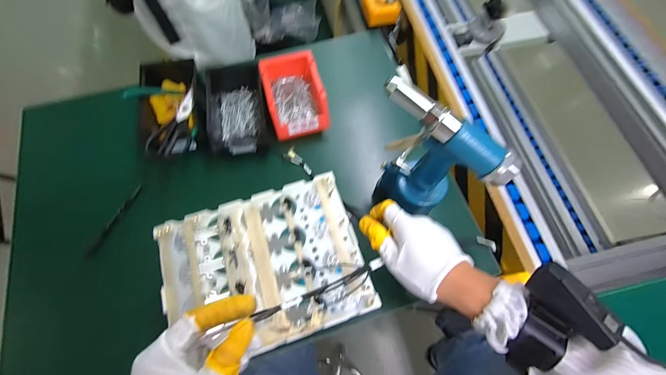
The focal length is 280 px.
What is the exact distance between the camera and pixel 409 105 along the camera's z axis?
31.0 centimetres

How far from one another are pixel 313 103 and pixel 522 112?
1.01m

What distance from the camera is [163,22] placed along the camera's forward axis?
74.2 cm

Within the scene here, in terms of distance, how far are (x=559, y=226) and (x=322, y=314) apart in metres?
1.02

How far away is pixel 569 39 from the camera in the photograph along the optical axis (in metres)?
0.83

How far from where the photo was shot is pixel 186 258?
0.35m

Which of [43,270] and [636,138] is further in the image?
[636,138]

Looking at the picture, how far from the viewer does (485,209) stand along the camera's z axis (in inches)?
21.37

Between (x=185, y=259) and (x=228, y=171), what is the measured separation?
284 mm

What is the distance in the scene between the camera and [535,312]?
0.27 metres

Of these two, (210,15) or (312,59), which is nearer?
(312,59)

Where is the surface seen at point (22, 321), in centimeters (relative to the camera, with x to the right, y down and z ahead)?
(-51.3, 22.1, 46.8)

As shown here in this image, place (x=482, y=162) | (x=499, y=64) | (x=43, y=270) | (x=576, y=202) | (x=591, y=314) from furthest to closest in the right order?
(x=499, y=64) → (x=576, y=202) → (x=43, y=270) → (x=482, y=162) → (x=591, y=314)

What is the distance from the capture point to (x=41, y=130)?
569 mm

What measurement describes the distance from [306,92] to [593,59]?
31.56 inches

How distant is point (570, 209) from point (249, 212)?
1.14 metres

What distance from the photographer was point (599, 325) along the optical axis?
0.23 m

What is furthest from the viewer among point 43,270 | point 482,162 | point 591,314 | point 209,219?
point 43,270

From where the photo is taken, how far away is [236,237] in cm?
35.9

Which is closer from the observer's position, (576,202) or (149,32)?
(149,32)

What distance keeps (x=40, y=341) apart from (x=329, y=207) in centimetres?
53.8

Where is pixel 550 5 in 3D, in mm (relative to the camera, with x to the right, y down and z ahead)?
(670, -560, 873)

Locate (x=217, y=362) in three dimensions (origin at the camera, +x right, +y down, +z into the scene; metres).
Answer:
(-0.088, 0.134, 0.216)
